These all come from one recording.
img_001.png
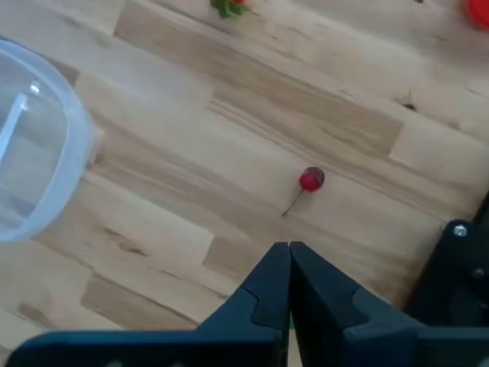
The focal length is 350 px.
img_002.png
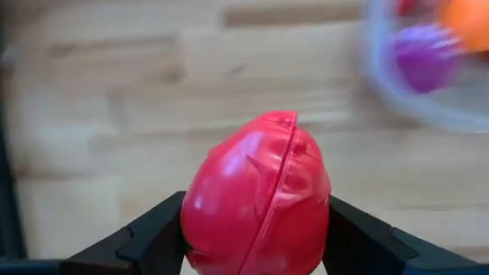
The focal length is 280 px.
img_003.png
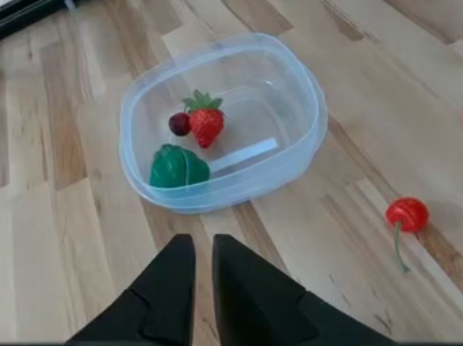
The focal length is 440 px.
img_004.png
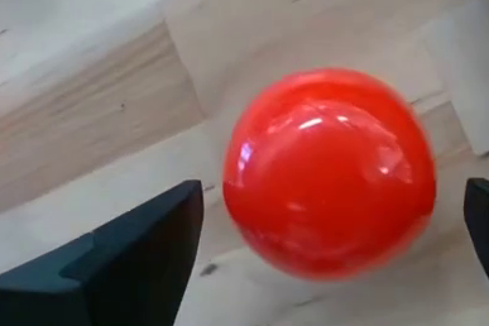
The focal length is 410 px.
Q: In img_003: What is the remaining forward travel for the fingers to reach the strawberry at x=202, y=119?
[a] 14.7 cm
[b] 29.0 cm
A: b
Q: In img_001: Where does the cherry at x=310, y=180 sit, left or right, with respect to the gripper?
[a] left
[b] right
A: b
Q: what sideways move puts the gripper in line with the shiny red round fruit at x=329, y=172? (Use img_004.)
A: Left 0.3 cm
